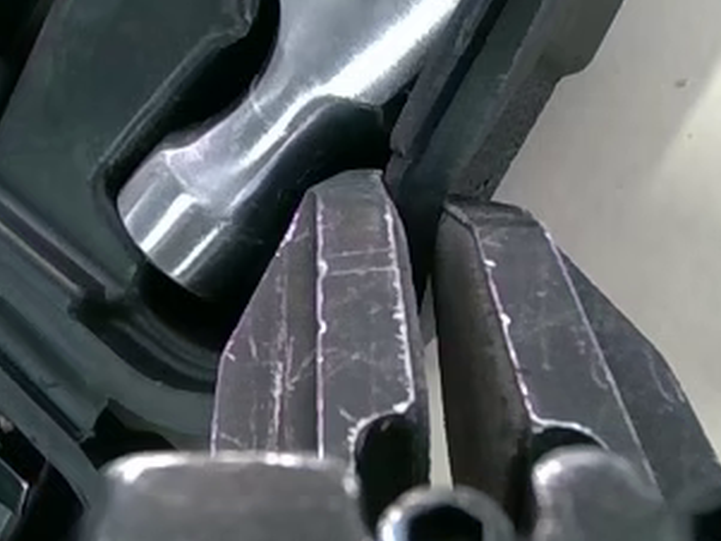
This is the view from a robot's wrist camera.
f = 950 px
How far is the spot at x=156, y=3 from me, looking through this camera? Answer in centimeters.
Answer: 12.8
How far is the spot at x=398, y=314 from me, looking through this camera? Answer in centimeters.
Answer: 7.2
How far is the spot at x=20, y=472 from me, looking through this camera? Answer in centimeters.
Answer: 13.7
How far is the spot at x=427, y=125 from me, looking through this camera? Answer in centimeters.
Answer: 10.0
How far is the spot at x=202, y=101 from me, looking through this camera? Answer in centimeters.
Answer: 12.9
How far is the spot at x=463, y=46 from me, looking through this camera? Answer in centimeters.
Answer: 9.8
